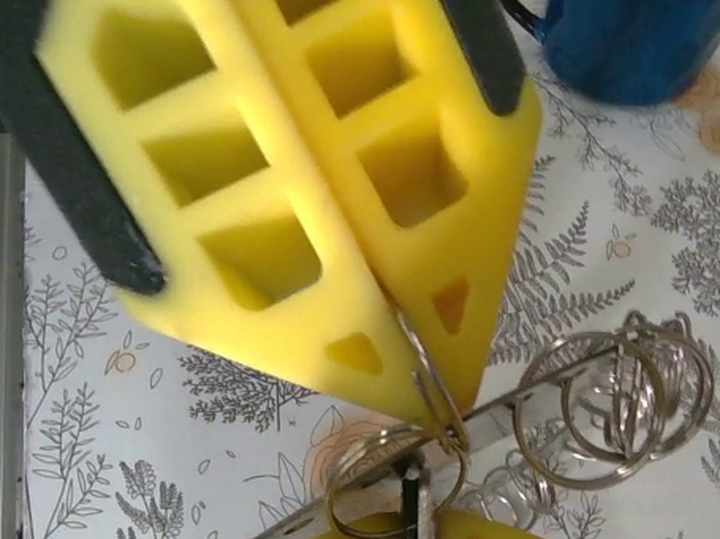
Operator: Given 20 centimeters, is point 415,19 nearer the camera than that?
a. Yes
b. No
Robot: a.
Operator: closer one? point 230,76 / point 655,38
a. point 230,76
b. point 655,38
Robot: a.
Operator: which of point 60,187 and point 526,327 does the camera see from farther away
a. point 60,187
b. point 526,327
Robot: b.
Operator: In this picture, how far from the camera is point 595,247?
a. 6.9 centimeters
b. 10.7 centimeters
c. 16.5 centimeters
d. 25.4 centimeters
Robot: d.
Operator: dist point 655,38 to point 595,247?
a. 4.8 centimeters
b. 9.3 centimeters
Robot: b.
